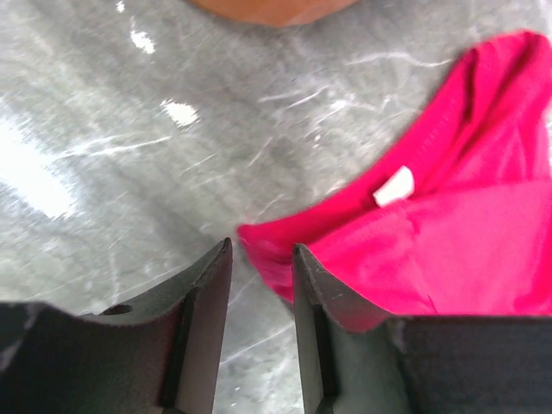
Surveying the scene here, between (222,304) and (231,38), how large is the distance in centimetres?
12.4

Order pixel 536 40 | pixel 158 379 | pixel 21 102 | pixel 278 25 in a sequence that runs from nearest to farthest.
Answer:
pixel 158 379 → pixel 21 102 → pixel 278 25 → pixel 536 40

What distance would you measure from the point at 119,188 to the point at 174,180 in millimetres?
25

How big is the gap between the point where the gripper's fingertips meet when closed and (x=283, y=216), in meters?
0.046

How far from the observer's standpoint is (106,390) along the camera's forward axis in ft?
0.160

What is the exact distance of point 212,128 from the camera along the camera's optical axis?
0.167m

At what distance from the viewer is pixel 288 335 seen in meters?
0.209

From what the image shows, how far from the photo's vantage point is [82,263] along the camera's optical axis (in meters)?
0.156

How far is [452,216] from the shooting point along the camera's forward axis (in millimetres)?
224

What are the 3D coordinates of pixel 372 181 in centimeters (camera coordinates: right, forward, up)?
(5.9, 20.6, 1.7)

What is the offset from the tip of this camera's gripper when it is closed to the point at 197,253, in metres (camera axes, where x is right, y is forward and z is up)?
(-0.034, 0.027, -0.005)

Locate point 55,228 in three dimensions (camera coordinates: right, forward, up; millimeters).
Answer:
(-98, 149, -8)

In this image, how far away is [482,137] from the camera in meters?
0.222

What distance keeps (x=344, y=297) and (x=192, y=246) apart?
10.7 centimetres

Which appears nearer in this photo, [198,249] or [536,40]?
[198,249]

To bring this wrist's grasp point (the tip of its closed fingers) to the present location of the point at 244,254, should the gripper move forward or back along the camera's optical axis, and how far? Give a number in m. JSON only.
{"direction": "forward", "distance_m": 0.038}

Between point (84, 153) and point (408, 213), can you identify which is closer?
point (84, 153)

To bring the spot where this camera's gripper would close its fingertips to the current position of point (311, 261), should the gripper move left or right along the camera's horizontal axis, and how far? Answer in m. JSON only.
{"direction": "right", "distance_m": 0.019}

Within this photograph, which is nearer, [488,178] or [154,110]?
[154,110]

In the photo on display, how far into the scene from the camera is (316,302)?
8.2 centimetres

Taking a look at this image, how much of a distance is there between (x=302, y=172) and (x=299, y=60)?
5.9 cm

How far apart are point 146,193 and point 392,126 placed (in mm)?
150

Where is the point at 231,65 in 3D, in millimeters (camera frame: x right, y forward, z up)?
(-21, 165, 71)

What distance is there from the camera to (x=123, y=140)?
15.3 centimetres

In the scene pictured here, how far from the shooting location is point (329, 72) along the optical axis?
0.186 meters

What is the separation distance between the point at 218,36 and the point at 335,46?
0.065 meters

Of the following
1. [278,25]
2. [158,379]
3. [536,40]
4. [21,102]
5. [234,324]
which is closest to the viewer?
[158,379]
